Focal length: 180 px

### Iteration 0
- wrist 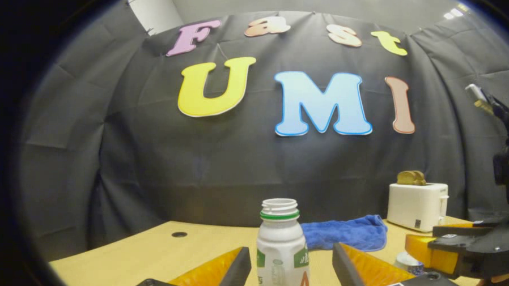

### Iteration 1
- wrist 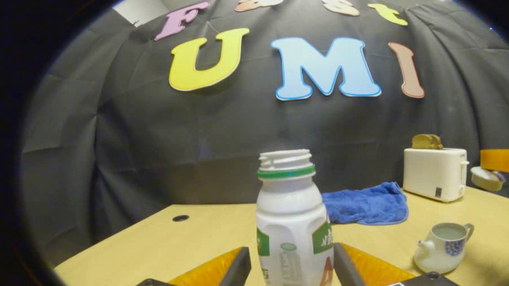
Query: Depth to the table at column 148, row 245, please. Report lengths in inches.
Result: 12.1 in
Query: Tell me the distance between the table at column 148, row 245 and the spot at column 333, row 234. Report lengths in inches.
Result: 16.6 in
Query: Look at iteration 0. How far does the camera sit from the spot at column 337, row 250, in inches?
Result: 4.3 in
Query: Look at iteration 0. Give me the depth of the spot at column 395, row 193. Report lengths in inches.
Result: 18.8 in
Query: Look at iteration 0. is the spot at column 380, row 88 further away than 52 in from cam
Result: no
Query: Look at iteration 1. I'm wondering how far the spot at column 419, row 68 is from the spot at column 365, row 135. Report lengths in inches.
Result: 19.2 in
